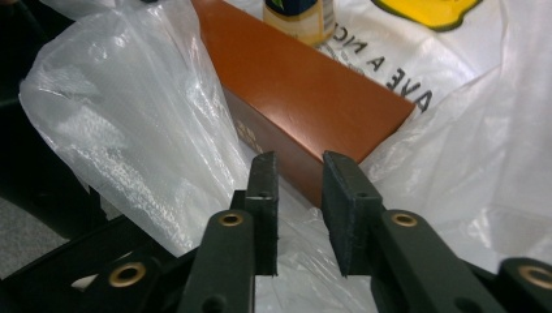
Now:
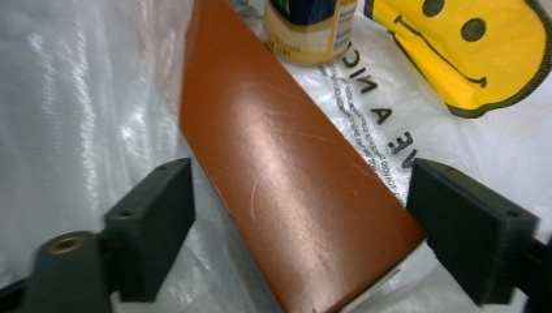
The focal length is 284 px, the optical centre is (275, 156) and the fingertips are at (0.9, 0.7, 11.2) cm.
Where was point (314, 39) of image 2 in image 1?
[307, 24]
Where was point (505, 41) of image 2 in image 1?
out of view
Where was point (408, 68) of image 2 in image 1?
[388, 22]
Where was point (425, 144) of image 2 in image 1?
[415, 70]
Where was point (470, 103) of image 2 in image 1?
[451, 17]
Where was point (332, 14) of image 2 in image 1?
[316, 0]
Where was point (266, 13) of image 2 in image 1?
[264, 15]
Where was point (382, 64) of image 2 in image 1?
[367, 27]
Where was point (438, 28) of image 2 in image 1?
out of view
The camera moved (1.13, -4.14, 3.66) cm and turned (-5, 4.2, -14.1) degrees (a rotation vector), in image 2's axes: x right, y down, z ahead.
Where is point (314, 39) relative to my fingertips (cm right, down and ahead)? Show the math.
In image 1: (307, 24)
Lens distortion: small
Corrected for the turn = (307, 24) rotated by (5, -4.2, 14.1) degrees = (322, 4)
Disparity in y = 4 - 39 = -35 px
Pixels from centre = 4 - 156 = -152 px
Depth = (focal length * move down - pixels from centre * move ahead) / disparity = (284 * (-4.14) - (-152) * 3.66) / (-35) = (-1175.76 - (-556.32)) / (-35) = -619.44 / (-35) = 17.7 cm
Right of the camera = (x - centre x) * depth / focal length = (314 - 275) * 17.7 / 284 = 2.4 cm
Down from the camera = (y - centre y) * depth / focal length = (39 - 156) * 17.7 / 284 = -7.3 cm
Offset = (right, down, depth) - fingertips = (2.4, -7.3, 17.7) - (0.9, 0.7, 11.2) = (1.5, -8.0, 6.5) cm
Between the fingers? no
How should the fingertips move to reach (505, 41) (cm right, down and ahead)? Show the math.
In image 1: out of view, so can't triangulate
Depth by eye ≈ 13.7 cm
Right of the camera = (x - centre x) * depth / focal length = (505 - 275) * 13.7 / 284 = 11.1 cm
Down from the camera = (y - centre y) * depth / focal length = (41 - 156) * 13.7 / 284 = -5.5 cm
Offset = (right, down, depth) - fingertips = (11.1, -5.5, 13.7) - (0.9, 0.7, 11.2) = (10.2, -6.2, 2.5) cm
Between the fingers? no
